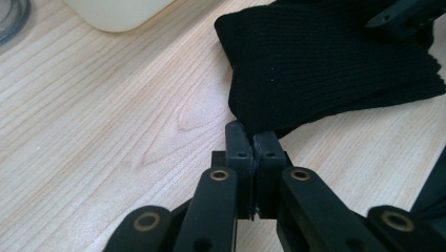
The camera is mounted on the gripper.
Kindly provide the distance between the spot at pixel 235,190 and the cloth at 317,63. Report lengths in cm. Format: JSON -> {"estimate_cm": 8.2}
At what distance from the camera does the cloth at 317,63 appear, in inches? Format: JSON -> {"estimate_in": 4.5}
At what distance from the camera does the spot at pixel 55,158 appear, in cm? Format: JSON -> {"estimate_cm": 12.4}
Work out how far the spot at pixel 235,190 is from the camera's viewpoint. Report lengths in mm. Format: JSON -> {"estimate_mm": 65}
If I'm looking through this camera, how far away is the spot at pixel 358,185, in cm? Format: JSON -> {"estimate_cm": 12.8}
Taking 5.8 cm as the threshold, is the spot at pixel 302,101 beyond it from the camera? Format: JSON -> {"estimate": true}
